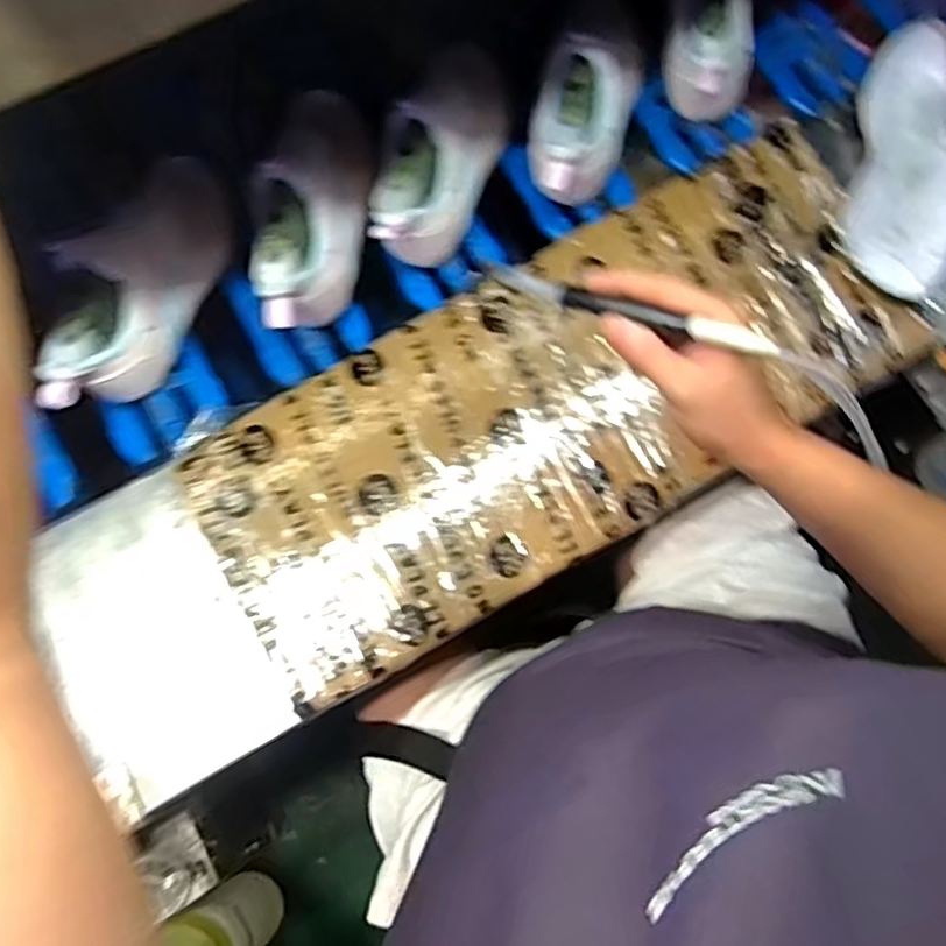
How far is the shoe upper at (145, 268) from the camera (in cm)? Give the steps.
Edges: (188, 157), (48, 410)
Real size across the view: about 24.1 cm
Size in pixels = sqrt((188 - 48)^2 + (410 - 157)^2) = 289 px
Focal length: about 740 px
Distance from the camera = focal length * real size / size in pixels = 740 * 24.1 / 289 = 61.7 cm
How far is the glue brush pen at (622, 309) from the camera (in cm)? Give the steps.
Edges: (488, 273), (780, 350)
Real size across the view: about 17.5 cm
Size in pixels = sqrt((780 - 488)^2 + (350 - 273)^2) = 302 px
Distance from the camera = focal length * real size / size in pixels = 740 * 17.5 / 302 = 42.9 cm
